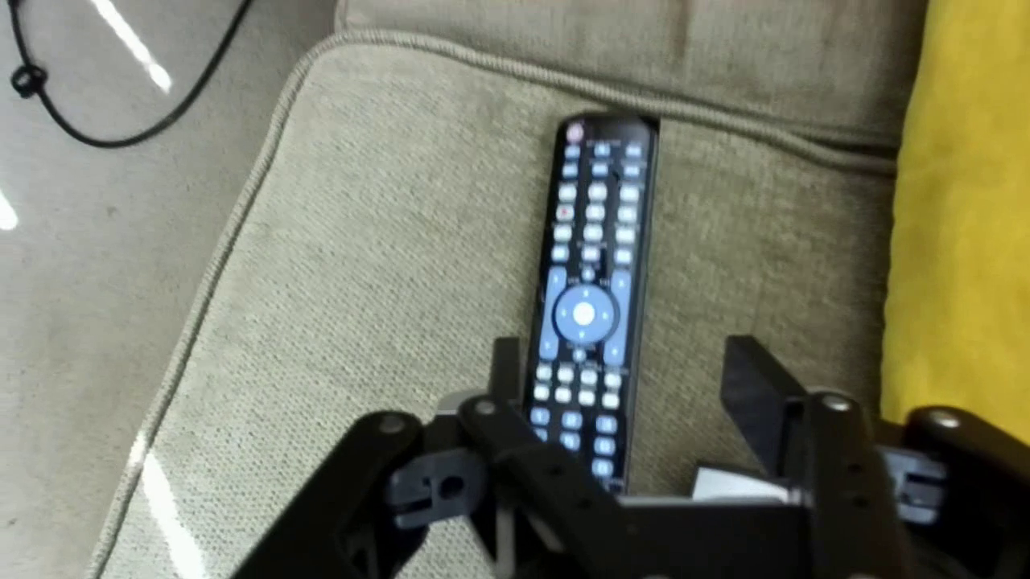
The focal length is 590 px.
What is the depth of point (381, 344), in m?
0.285
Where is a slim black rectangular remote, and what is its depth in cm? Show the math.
Pixel: (591, 302)
Edges: (537, 294), (642, 306)
Apparent span = sqrt((642 - 537)**2 + (306 - 294)**2) = 106 px
Physical span ~ 4.7 cm
Distance = focal length * physical span / apparent span = 590 * 4.7 / 106 = 26.2 cm
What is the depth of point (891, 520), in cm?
8.3
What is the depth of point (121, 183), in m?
0.856
